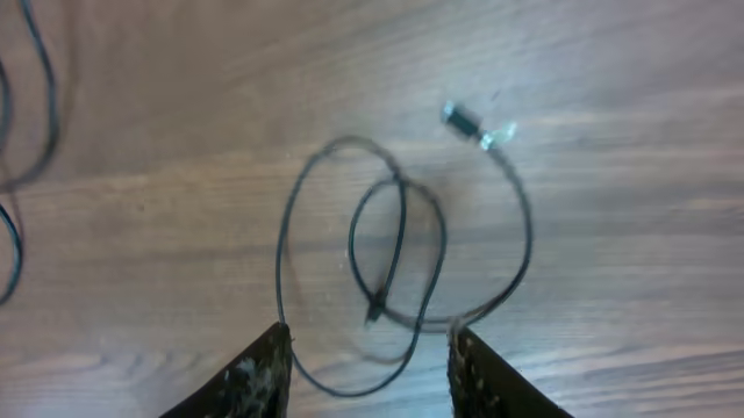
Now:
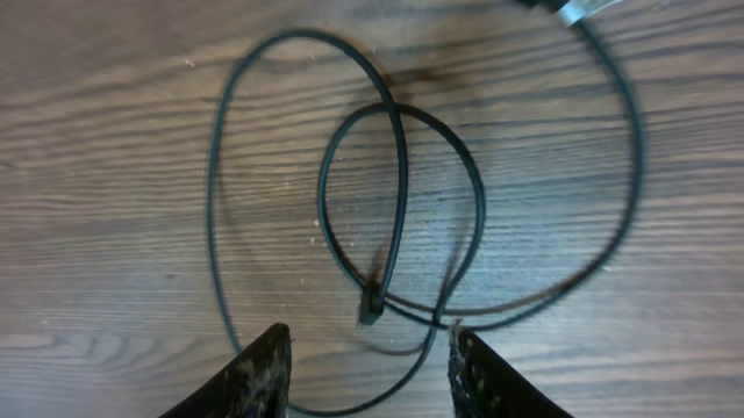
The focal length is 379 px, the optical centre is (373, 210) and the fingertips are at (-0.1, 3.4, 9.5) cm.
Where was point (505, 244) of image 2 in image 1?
[458, 270]
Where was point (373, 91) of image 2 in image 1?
[389, 175]
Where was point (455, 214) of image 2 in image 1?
[429, 248]
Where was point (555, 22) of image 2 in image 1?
[480, 149]
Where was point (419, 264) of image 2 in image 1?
[407, 284]
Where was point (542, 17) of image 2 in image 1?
[473, 146]
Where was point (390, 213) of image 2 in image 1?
[391, 247]
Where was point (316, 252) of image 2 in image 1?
[342, 275]
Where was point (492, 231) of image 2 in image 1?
[450, 261]
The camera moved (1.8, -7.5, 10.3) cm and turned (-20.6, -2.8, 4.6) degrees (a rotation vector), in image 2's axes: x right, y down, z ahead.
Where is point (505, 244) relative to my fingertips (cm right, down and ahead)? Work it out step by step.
Match in image 1: (458, 270)
Lens distortion: small
Corrected for the turn = (458, 270) rotated by (20.6, 2.8, -4.6) degrees = (478, 124)
Shift in y = 124 − 244 = -120 px
Pixels from centre = 124 − 210 = -86 px
Depth = (focal length × move down − pixels from centre × move ahead) ÷ shift = (379 × (-7.5) − (-86) × 10.3) ÷ (-120) = (-2842.5 − (-885.8)) ÷ (-120) = -1956.7 ÷ (-120) = 16.3 cm
Right of the camera = (x − centre x) × depth ÷ focal length = (505 − 373) × 16.3 ÷ 379 = 5.7 cm
Down from the camera = (y − centre y) × depth ÷ focal length = (244 − 210) × 16.3 ÷ 379 = 1.5 cm
Offset = (right, down, depth) − fingertips = (5.7, 1.5, 16.3) − (-0.1, 3.4, 9.5) = (5.8, -1.9, 6.8) cm
If I closed now, would that point be between the fingertips? no
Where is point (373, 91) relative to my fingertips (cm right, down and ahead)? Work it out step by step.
Match in image 1: (389, 175)
Lens distortion: small
Corrected for the turn = (389, 175) rotated by (20.6, 2.8, -4.6) degrees = (401, 24)
Shift in y = 24 − 91 = -67 px
Pixels from centre = 24 − 210 = -186 px
Depth = (focal length × move down − pixels from centre × move ahead) ÷ shift = (379 × (-7.5) − (-186) × 10.3) ÷ (-67) = (-2842.5 − (-1915.8)) ÷ (-67) = -926.7 ÷ (-67) = 13.8 cm
Right of the camera = (x − centre x) × depth ÷ focal length = (373 − 373) × 13.8 ÷ 379 = 0.0 cm
Down from the camera = (y − centre y) × depth ÷ focal length = (91 − 210) × 13.8 ÷ 379 = -4.3 cm
Offset = (right, down, depth) − fingertips = (0.0, -4.3, 13.8) − (-0.1, 3.4, 9.5) = (0.1, -7.7, 4.3) cm
If I closed now, would that point be between the fingertips? no
